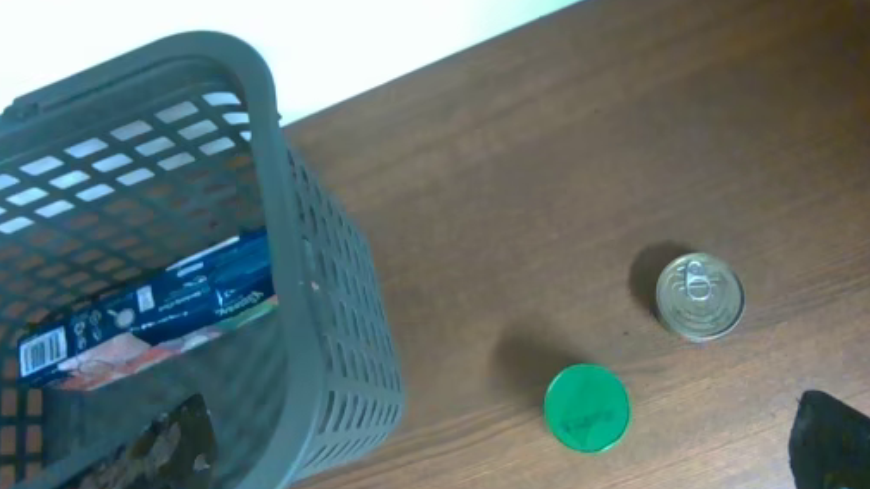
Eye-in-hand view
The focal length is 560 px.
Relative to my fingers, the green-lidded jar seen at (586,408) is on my right.
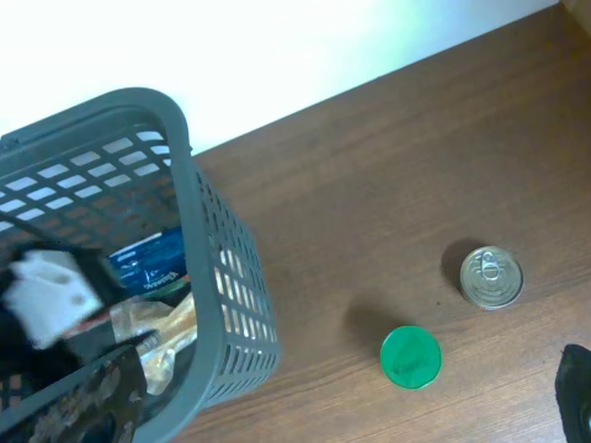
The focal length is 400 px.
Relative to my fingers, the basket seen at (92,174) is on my left.
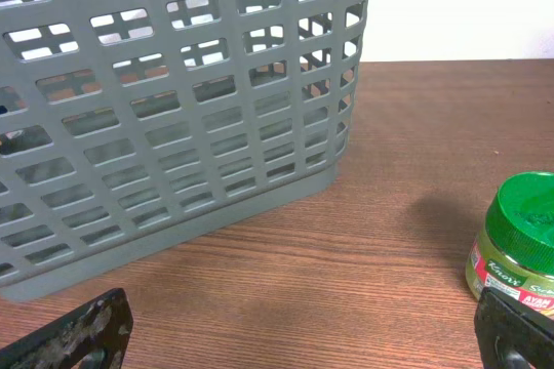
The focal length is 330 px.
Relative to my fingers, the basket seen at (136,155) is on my left.
